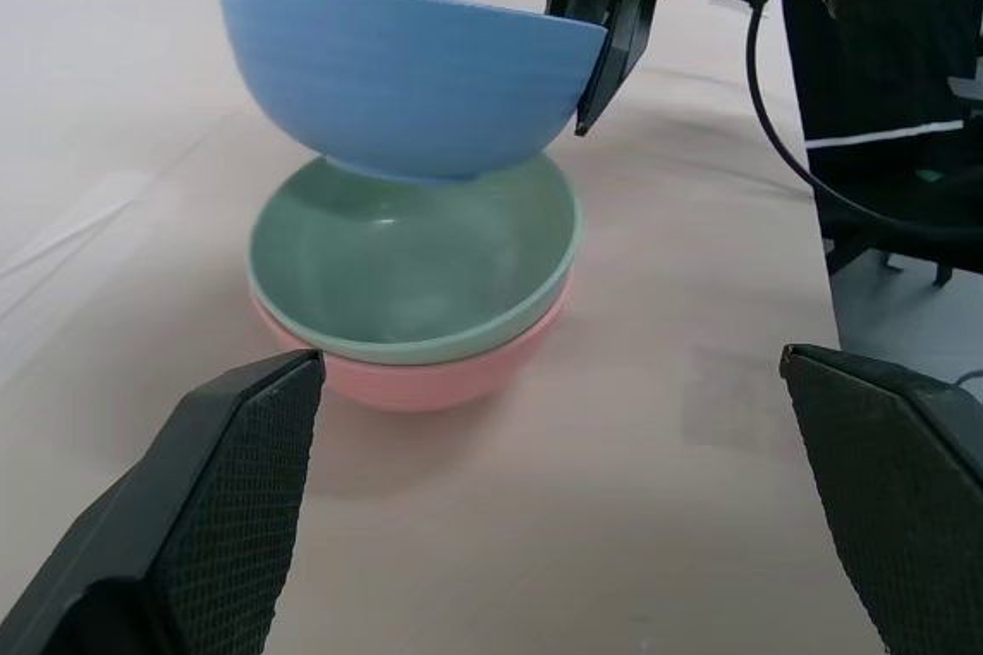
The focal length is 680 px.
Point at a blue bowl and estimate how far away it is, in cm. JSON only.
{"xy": [406, 85], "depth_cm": 19.7}
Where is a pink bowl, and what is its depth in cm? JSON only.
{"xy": [451, 384], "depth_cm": 23.2}
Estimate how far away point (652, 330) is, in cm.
32.3
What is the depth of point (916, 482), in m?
0.071
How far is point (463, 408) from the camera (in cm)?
28.4
